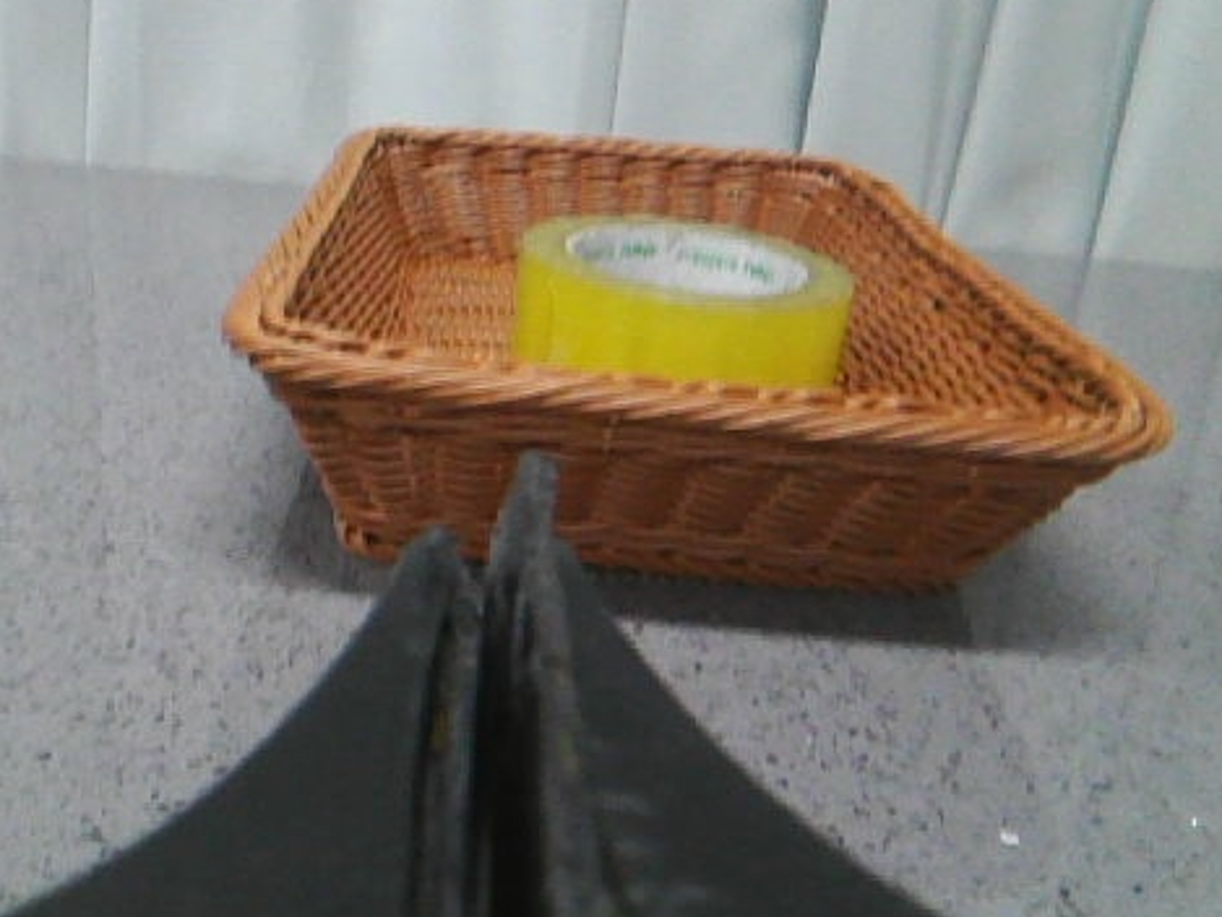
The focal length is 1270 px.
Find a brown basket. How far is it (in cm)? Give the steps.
Position in the image: (707, 465)
Opposite edges: (224, 333), (1153, 391)
Span in pixels = sqrt((1153 - 224)**2 + (391 - 333)**2) = 931 px
True span ~ 23.9 cm
Depth = focal length * true span / span in pixels = 1270 * 23.9 / 931 = 32.6 cm
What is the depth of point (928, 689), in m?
0.312
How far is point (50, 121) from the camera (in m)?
0.776
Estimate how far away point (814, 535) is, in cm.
33.2
